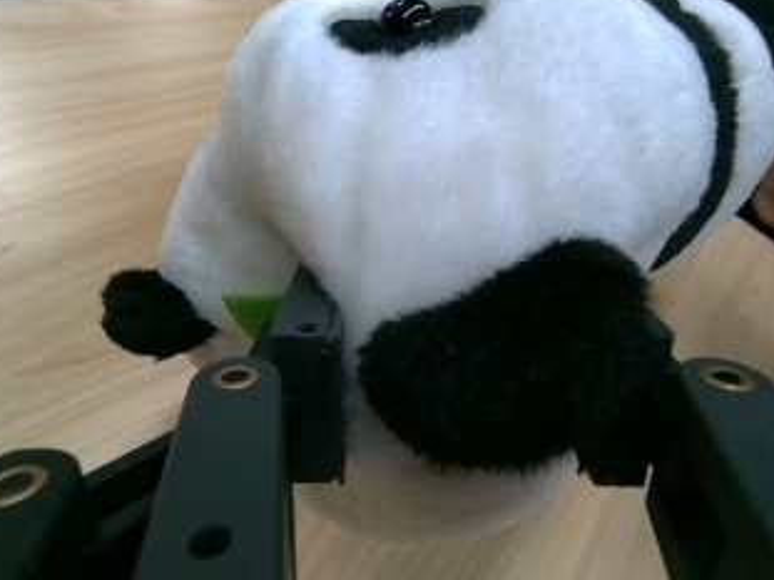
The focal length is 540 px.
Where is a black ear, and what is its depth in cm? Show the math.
Location: (155, 324)
Edges: (111, 279), (183, 351)
Size in the image = √((183 - 111)² + (351 - 279)²) = 102 px
Physical size ≈ 2.4 cm
Distance = focal length · physical size / size in the image = 540 · 2.4 / 102 = 12.7 cm
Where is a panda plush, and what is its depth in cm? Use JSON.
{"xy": [489, 140], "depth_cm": 9.4}
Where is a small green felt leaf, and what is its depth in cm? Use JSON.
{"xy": [252, 307], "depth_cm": 12.3}
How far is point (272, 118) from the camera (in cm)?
10.3
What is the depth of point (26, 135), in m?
0.265
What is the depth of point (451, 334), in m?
0.091
